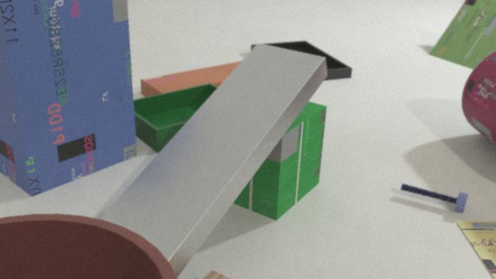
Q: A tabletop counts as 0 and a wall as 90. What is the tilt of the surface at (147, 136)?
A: 90 degrees
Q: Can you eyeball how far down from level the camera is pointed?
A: 26 degrees
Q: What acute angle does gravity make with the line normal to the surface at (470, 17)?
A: 50 degrees
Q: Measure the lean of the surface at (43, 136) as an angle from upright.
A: 0 degrees
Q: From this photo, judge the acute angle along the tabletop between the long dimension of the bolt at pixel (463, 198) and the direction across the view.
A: 28 degrees
